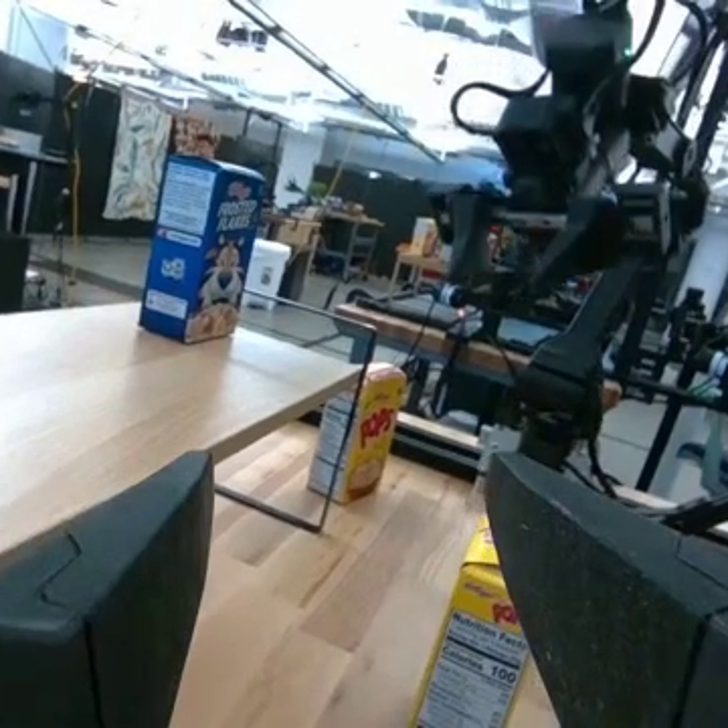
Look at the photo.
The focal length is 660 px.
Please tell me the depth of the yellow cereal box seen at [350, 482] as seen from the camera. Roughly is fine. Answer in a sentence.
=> The range from the camera to the yellow cereal box seen at [350, 482] is 24 inches.
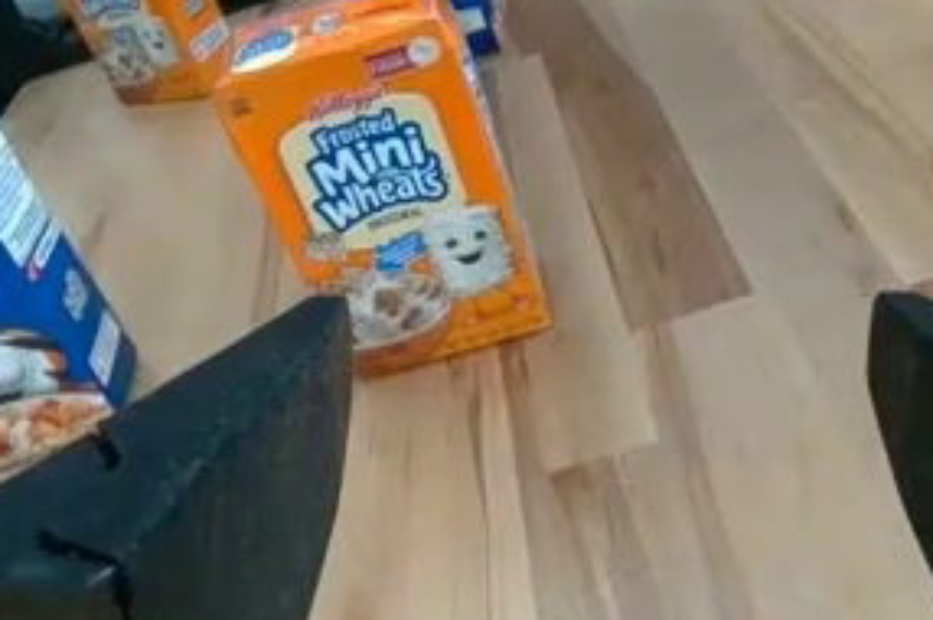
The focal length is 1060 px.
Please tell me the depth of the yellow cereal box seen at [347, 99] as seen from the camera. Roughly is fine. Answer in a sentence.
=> The range from the camera to the yellow cereal box seen at [347, 99] is 12 inches.
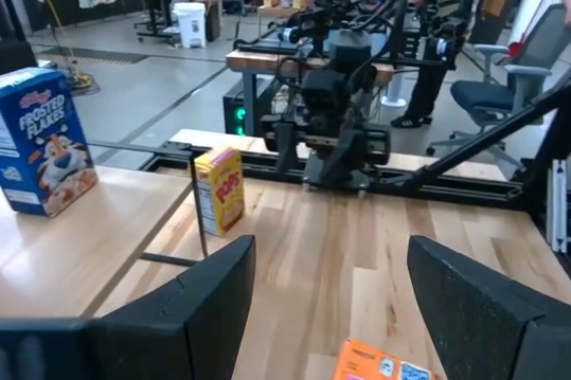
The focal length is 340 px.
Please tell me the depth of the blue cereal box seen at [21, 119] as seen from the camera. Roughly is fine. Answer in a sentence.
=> The range from the camera to the blue cereal box seen at [21, 119] is 11 inches.
